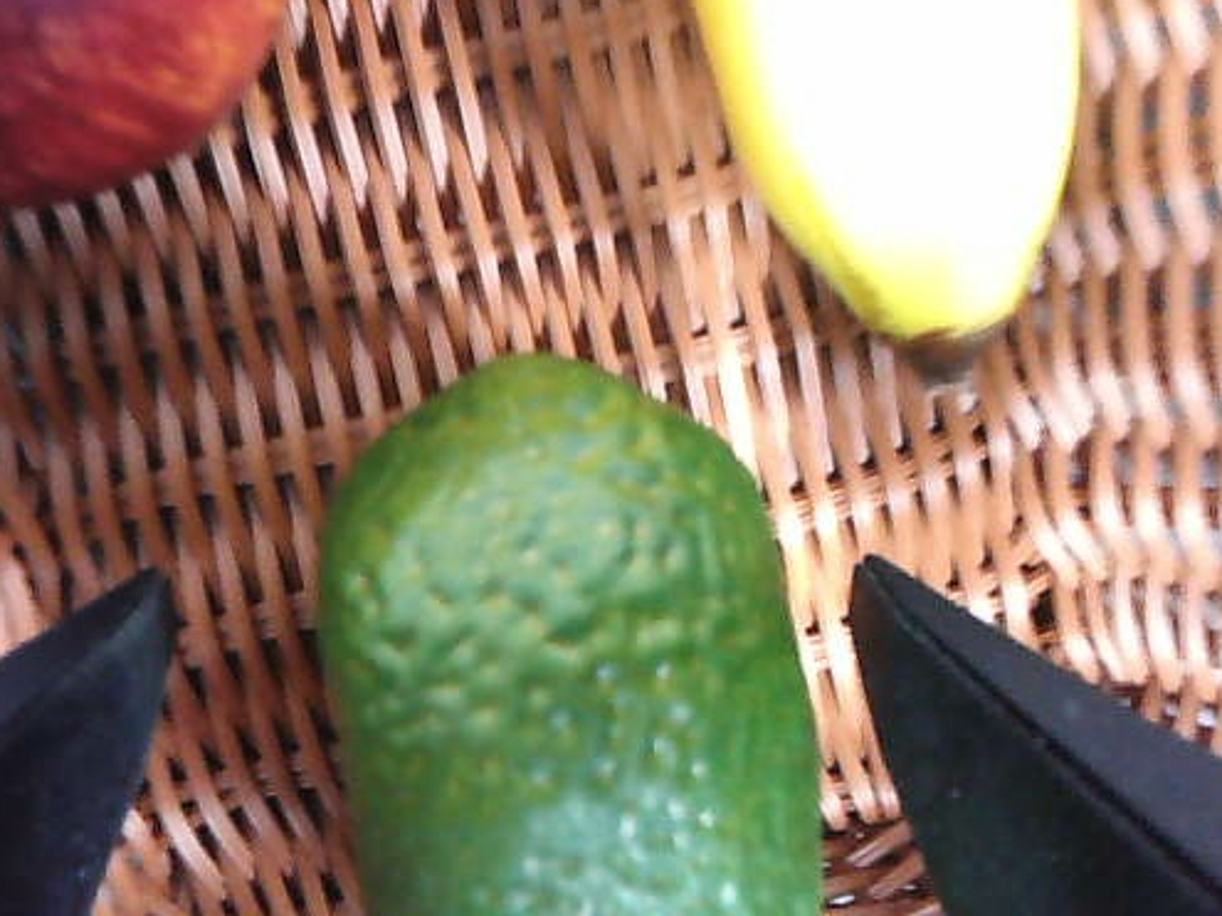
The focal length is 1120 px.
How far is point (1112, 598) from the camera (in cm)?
15.2
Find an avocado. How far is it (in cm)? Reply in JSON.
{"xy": [561, 662], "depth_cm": 10.7}
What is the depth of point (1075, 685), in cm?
9.2
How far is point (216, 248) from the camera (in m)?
0.155
